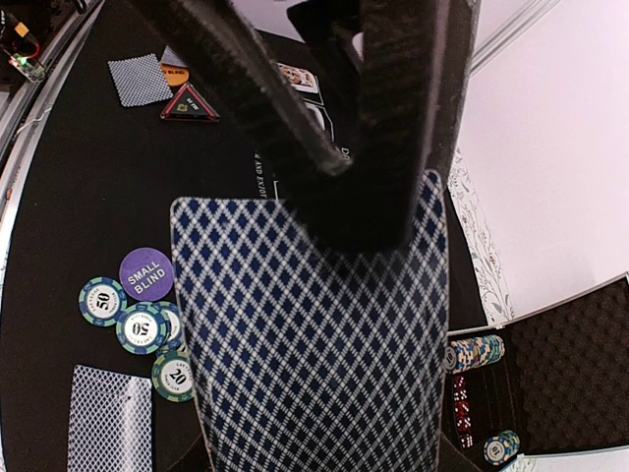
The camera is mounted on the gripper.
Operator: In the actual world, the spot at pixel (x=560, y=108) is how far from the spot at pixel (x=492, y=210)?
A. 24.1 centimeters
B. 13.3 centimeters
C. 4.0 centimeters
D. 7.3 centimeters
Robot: A
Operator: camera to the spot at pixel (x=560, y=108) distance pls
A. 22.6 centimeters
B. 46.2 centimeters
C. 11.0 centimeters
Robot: B
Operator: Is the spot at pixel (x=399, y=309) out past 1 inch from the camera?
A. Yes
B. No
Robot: A
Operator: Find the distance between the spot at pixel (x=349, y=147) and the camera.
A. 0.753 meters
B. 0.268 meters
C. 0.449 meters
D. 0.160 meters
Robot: C
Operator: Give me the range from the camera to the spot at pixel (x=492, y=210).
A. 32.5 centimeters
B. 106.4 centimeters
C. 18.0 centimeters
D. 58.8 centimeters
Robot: D
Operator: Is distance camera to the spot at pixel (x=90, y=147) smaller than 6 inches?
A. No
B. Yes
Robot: A
